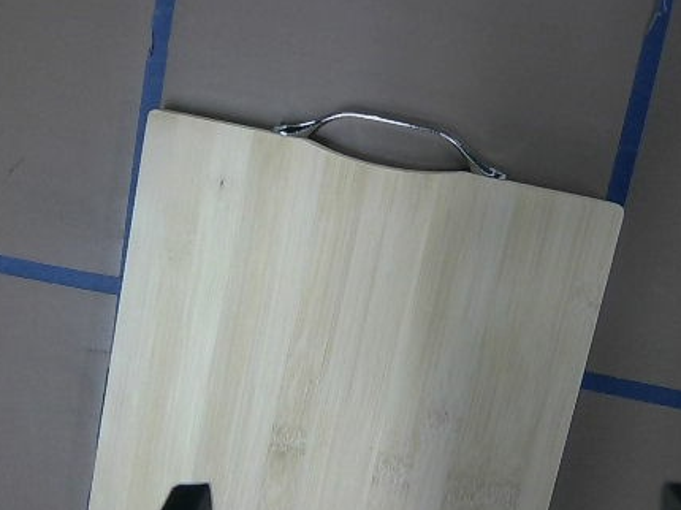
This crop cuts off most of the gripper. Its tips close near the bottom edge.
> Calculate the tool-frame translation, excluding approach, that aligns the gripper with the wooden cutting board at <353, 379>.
left: 2.4 cm, down: 3.9 cm
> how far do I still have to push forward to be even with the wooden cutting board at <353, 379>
21.6 cm
